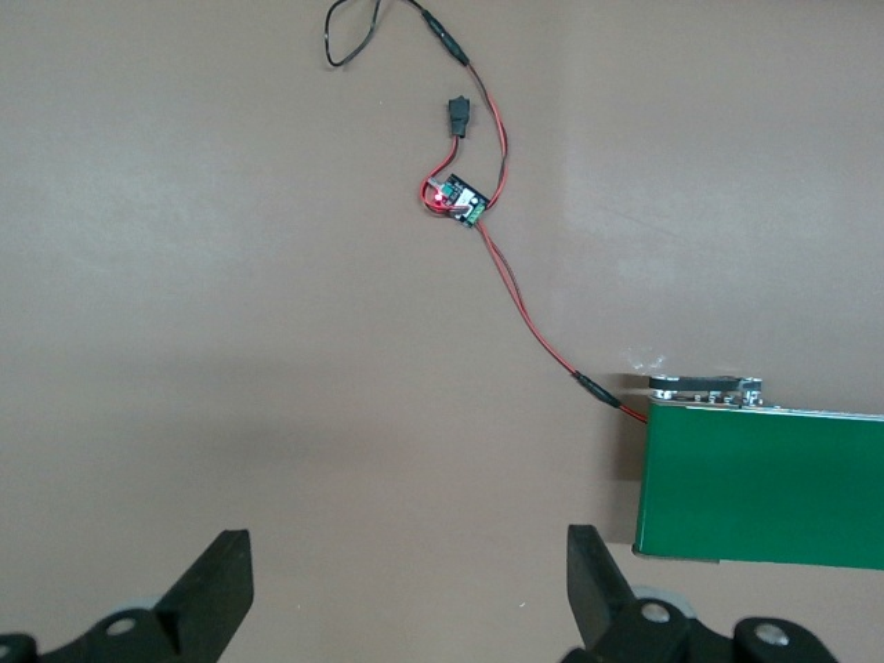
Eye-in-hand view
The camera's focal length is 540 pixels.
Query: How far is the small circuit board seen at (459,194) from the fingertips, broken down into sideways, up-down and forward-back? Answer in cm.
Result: Right: 2.3 centimetres, then up: 17.4 centimetres, then forward: 39.9 centimetres
